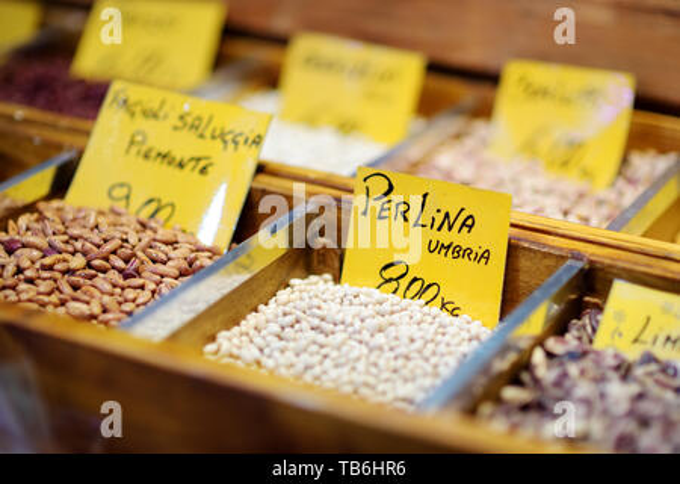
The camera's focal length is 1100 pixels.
**Looking at this photo, what's the depth of the yellow price tag @ <171, 159>? I need it in cm. Number only.**
58.8

**Which of point <652, 112> and point <630, 387> is at the greater distance from the camera?**
point <652, 112>

**Of the two, point <602, 248> and point <251, 24>, which one is farther back?**
point <251, 24>

**Kindly provide the distance between point <602, 248> and the yellow price tag @ <171, 159>. I need it in cm. Number only.**
22.9

